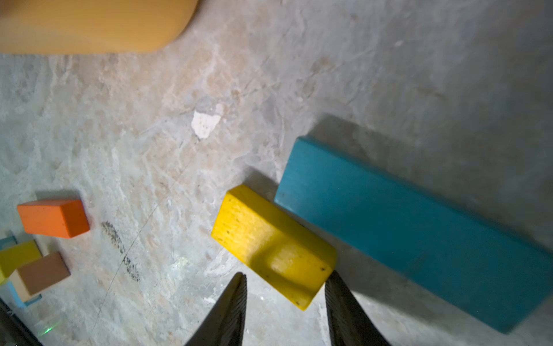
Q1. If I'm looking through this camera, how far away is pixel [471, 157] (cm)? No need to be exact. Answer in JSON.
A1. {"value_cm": 7}

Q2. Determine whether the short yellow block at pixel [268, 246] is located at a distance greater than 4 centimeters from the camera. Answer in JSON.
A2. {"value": true}

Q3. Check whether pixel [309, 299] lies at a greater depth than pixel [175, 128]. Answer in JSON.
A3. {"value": false}

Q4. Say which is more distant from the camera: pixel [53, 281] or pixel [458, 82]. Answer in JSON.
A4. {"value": "pixel [53, 281]"}

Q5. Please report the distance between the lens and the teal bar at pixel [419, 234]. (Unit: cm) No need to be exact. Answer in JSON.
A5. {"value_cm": 7}

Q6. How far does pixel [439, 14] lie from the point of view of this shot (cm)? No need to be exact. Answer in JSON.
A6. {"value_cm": 7}

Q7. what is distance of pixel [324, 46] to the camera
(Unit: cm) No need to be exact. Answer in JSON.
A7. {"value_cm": 8}

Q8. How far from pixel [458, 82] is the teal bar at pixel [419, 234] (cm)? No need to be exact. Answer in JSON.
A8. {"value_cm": 5}

